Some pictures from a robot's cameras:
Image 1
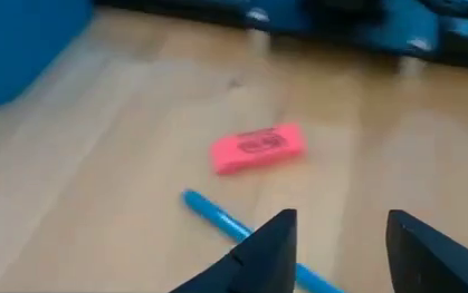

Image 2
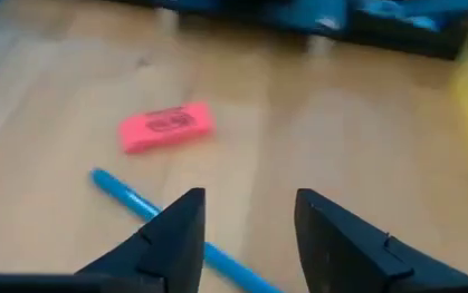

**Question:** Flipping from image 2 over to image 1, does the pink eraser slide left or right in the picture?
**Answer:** right

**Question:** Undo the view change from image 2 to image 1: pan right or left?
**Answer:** right

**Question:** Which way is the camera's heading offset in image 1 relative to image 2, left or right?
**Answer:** left

